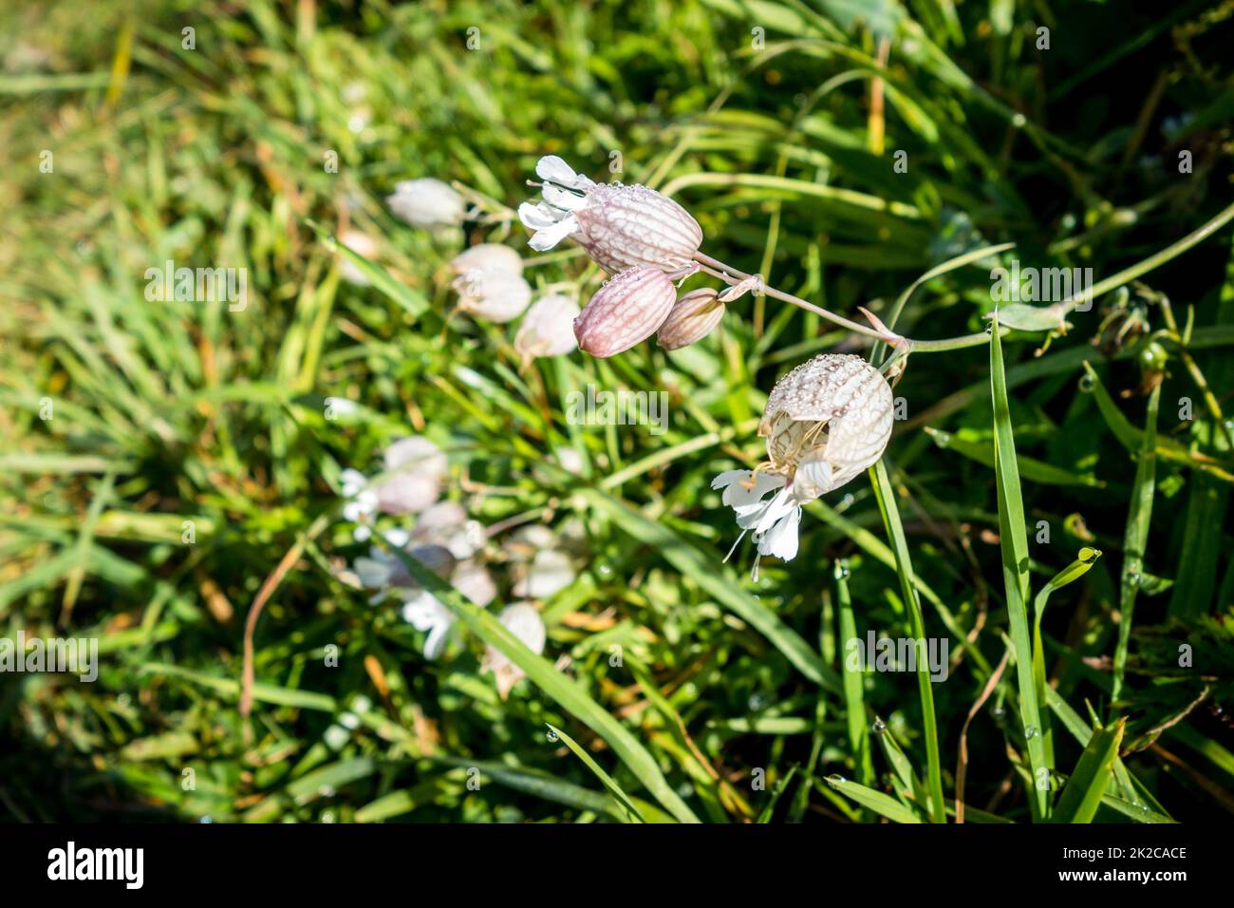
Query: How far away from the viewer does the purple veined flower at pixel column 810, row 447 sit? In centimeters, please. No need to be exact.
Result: Roughly 14 cm
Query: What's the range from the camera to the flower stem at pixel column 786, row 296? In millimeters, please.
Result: Roughly 144 mm
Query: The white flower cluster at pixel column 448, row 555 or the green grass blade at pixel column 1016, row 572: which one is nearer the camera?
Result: The green grass blade
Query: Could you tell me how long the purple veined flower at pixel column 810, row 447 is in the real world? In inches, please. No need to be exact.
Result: Roughly 1 in
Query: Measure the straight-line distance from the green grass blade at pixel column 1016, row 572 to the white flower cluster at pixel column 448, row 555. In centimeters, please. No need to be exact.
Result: Roughly 8 cm
